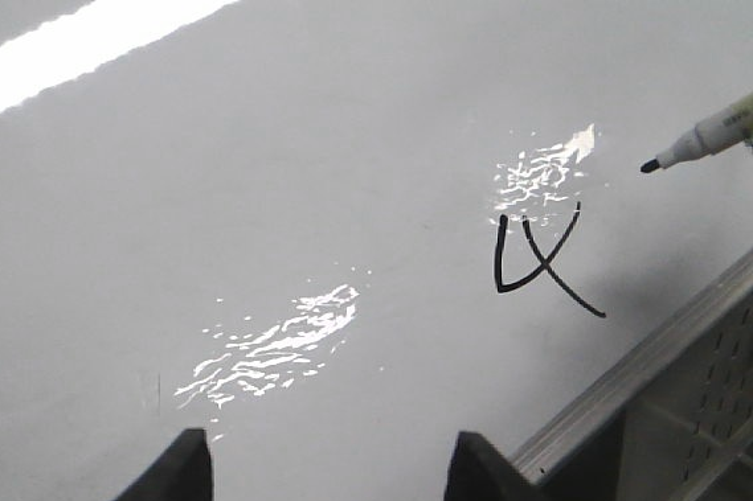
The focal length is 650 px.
Input: If I'm the end effector, what's the offset to the marker from my fingertips? [millimetres]
Output: 159mm to the right, 42mm up and 165mm forward.
